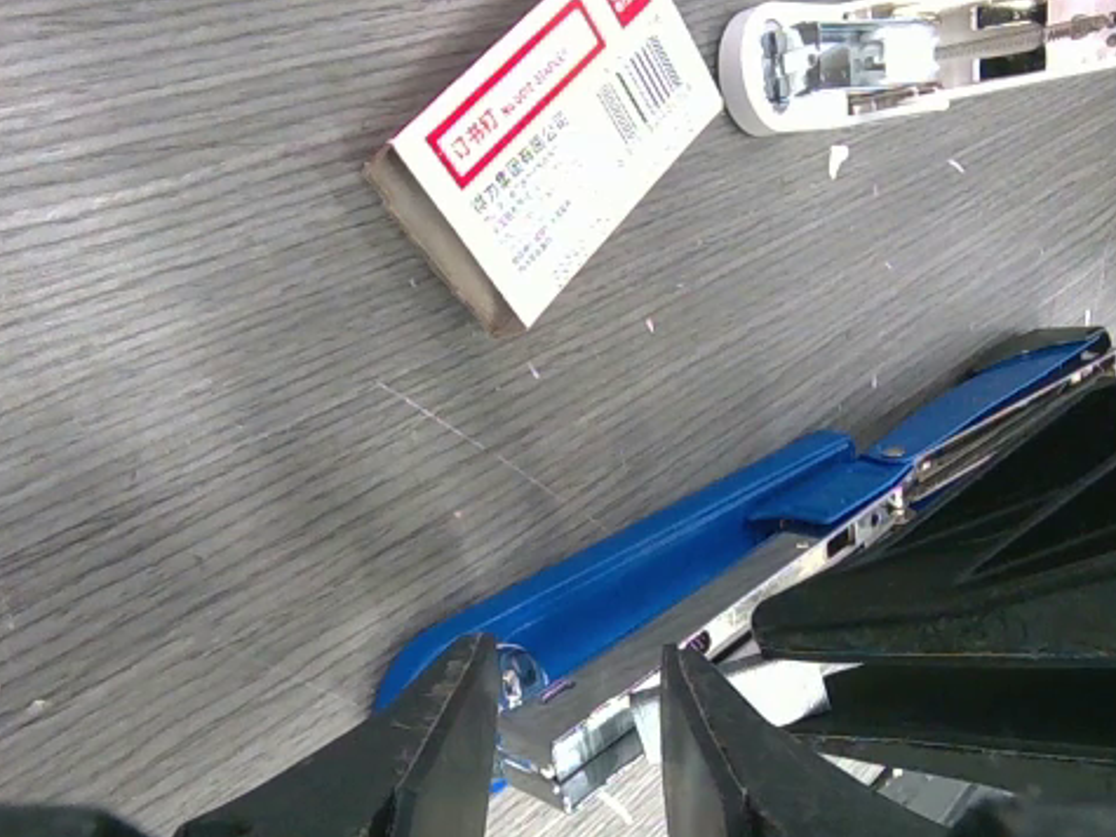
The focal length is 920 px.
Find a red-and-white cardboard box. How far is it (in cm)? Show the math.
Pixel: (518, 172)
Edges: (482, 56), (627, 213)
Apparent span = sqrt((627 - 482)^2 + (213 - 56)^2) = 214 px
Actual span: about 3.7 cm
Depth = focal length * actual span / apparent span = 920 * 3.7 / 214 = 15.9 cm
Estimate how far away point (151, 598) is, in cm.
14.2
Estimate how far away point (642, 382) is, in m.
0.206
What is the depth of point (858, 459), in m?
0.245
